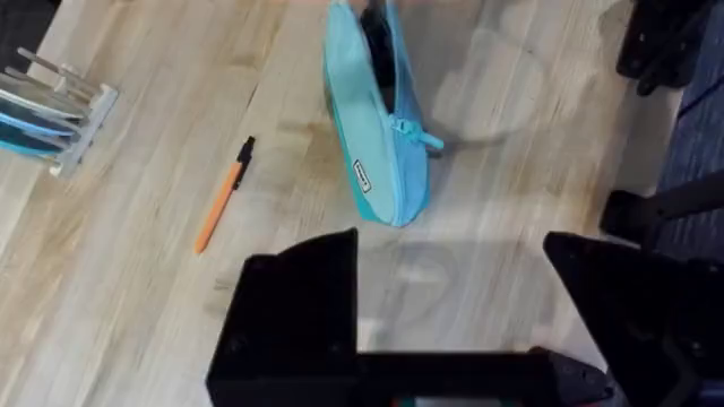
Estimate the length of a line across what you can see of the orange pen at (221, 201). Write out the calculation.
Actual span ≈ 14.6 cm
Edge pixels: (198, 252), (252, 137)
Apparent span = √((252 − 198)² + (252 − 137)²) = 127 px
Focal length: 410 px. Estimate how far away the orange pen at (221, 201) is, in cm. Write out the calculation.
Depth = focal length × actual span ÷ apparent span = 410 × 14.6 ÷ 127 = 47.1 cm
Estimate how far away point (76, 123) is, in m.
0.492
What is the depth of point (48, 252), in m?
0.494
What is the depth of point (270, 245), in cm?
45.8
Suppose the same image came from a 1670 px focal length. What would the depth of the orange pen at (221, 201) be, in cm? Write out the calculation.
Depth = focal length × actual span ÷ apparent span = 1670 × 14.6 ÷ 127 = 192.0 cm
